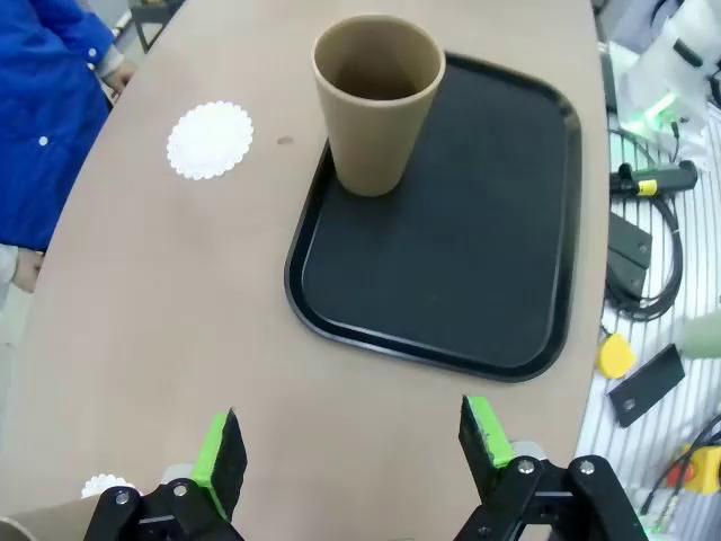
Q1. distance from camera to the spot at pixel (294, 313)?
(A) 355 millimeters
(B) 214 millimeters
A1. (A) 355 millimeters

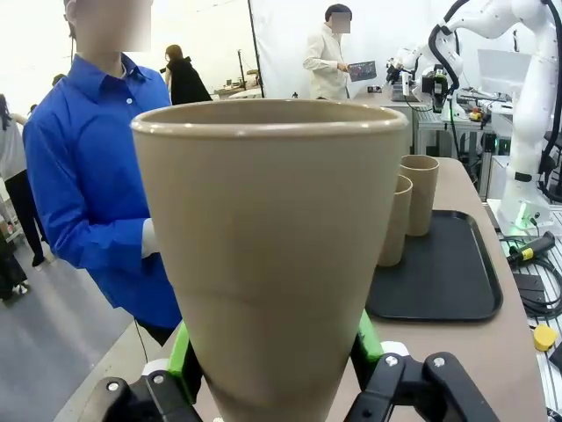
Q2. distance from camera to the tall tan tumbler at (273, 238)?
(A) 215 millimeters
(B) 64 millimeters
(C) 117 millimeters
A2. (B) 64 millimeters

